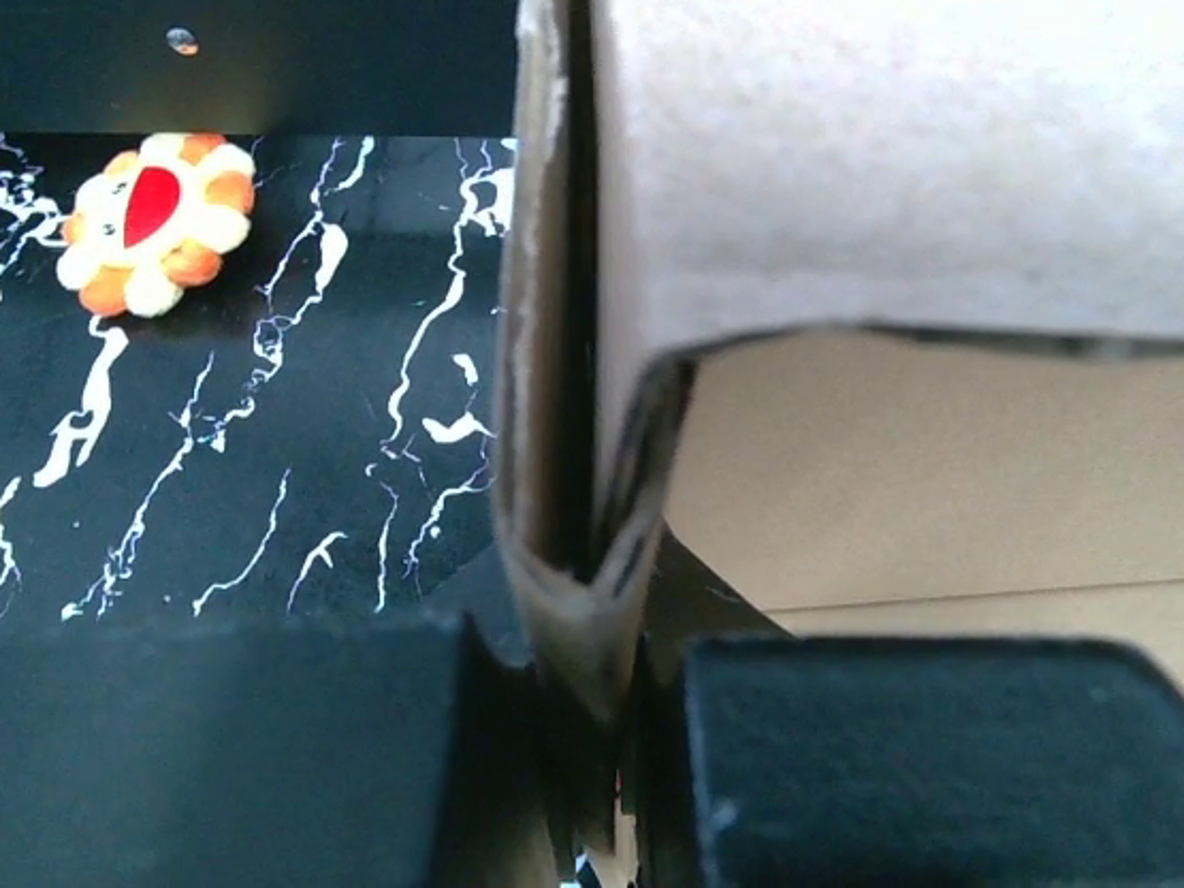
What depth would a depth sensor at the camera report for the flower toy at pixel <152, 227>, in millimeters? Around 248 millimetres.
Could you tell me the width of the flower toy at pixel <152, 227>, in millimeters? Around 66 millimetres.
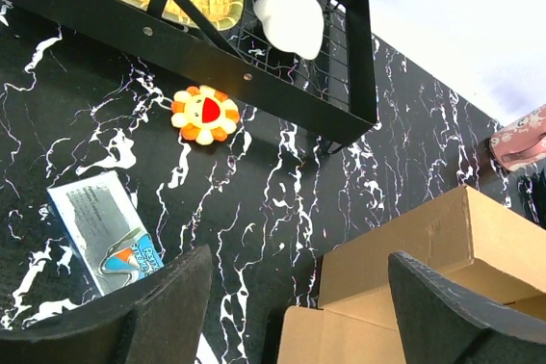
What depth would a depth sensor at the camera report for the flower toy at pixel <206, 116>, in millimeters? Around 371 millimetres.
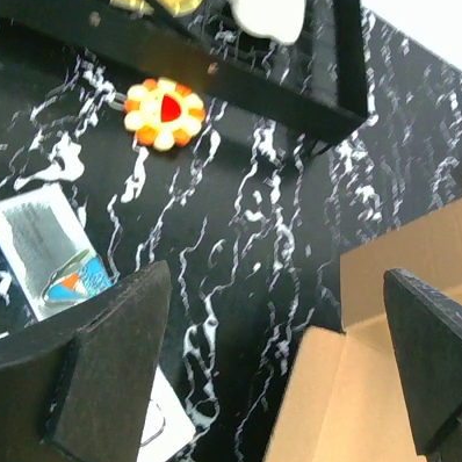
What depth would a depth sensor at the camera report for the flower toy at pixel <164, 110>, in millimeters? Around 381 millimetres.
